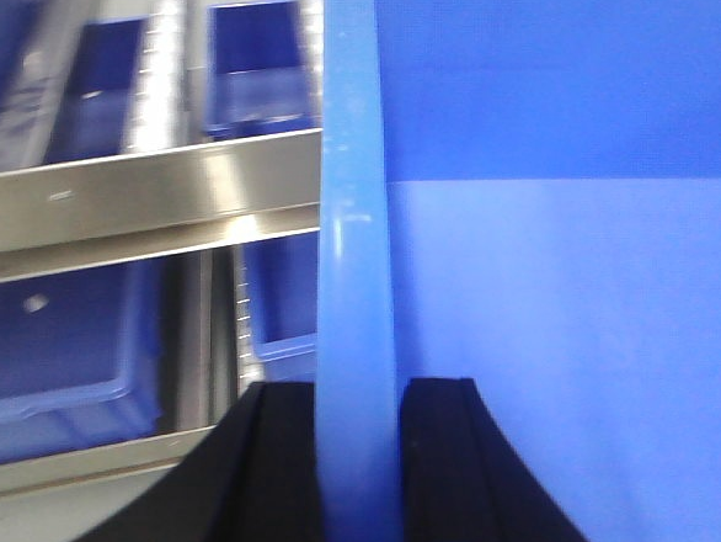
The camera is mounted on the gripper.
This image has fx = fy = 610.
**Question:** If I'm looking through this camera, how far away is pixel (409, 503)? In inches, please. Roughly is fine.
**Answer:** 3

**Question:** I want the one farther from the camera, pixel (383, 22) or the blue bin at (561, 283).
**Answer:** blue bin at (561, 283)

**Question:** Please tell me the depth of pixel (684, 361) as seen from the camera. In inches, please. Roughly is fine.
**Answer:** 12

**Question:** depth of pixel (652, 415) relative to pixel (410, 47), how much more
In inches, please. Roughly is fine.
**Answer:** 2

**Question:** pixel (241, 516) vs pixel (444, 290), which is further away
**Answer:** pixel (444, 290)

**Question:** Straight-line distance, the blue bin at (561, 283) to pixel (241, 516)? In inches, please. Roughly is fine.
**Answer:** 10

